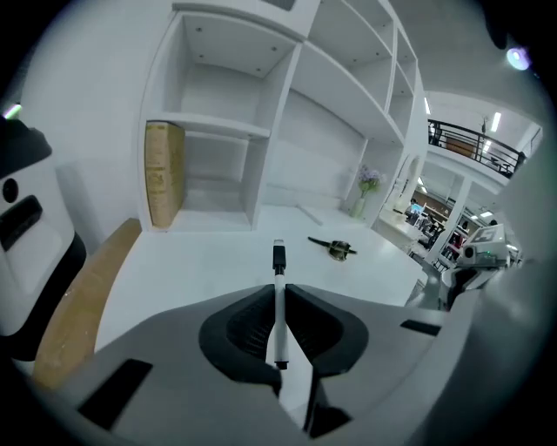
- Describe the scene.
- A gripper holds a white pen-like object with a black end above a white desk with built-in shelves. A thick tan book-like object stands at the left of the shelves, and a dark wristwatch and a vase of flowers are on the desk. An open indoor area with a railed upper level is visible at the right.
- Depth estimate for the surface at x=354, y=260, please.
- Approximately 15.1 inches.
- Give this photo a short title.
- Gripper over a white shelved desk
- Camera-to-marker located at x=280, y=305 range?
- Approximately 3.9 inches.
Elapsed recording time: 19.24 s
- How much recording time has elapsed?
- The elapsed recording time is 19.24 s.
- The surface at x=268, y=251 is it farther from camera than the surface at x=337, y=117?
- Nope.
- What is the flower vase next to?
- The flower vase is on the desk next to the white shelving.
